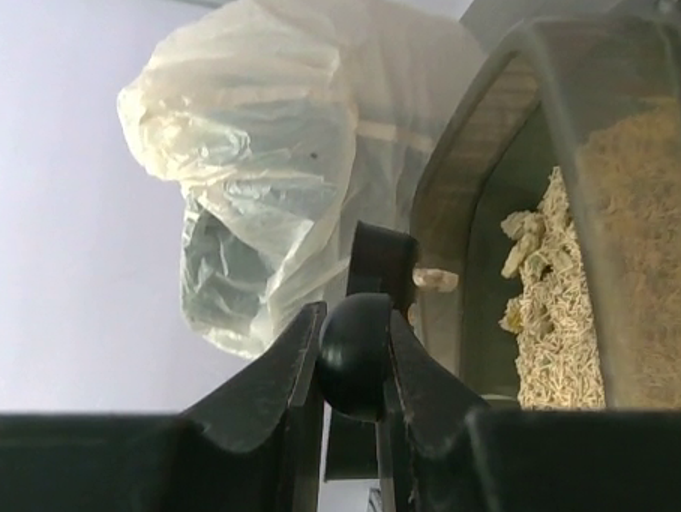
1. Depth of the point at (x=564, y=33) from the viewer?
227 millimeters
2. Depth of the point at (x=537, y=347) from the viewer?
370 millimeters
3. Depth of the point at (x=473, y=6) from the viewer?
789 millimeters
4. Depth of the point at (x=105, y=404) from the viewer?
885 millimeters
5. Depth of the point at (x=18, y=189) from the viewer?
871 millimeters
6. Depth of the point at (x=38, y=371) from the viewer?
870 millimeters
